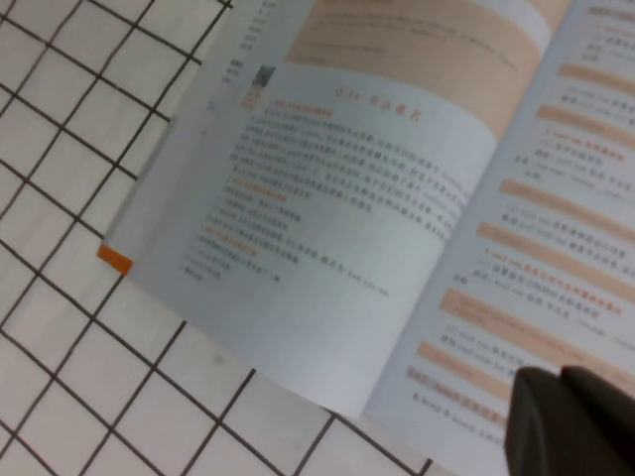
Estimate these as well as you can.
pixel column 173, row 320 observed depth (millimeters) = 344
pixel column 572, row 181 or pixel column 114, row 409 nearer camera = pixel column 572, row 181
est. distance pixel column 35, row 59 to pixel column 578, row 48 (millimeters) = 336
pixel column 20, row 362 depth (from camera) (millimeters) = 364
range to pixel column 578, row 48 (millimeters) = 309
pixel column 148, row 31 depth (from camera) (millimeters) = 390
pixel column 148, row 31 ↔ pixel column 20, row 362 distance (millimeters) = 221
